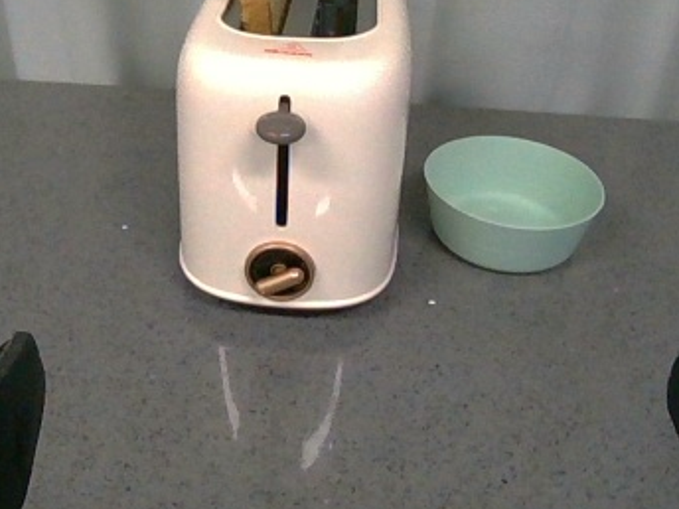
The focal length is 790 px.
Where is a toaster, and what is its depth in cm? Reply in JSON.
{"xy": [291, 119], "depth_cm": 38.2}
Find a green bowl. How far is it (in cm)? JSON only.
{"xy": [514, 204], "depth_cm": 58.5}
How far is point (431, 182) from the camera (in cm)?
52.7
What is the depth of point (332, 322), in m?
0.474
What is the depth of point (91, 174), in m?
0.620
